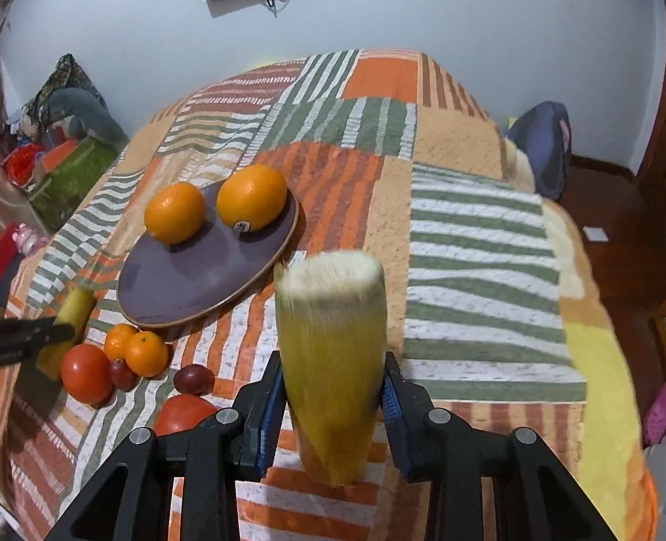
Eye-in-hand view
Could you work out the distance between the spot at pixel (253, 358) and the spot at pixel (327, 455)? In cm, please. Answer in a sentence.
Answer:
Measured in 3D, the distance from the spot at pixel (253, 358) to the spot at pixel (327, 455) is 9.2 centimetres.
How far back from the lens is the spot at pixel (499, 213)? In cm, please. Answer in a sentence.
Answer:
From the look of it, the spot at pixel (499, 213) is 22.1 centimetres from the camera.
Can you see whether the spot at pixel (327, 455) or the spot at pixel (324, 100) is farther from the camera? Answer in a sentence.
Answer:
Looking at the spot at pixel (327, 455) and the spot at pixel (324, 100), the one further back is the spot at pixel (324, 100).
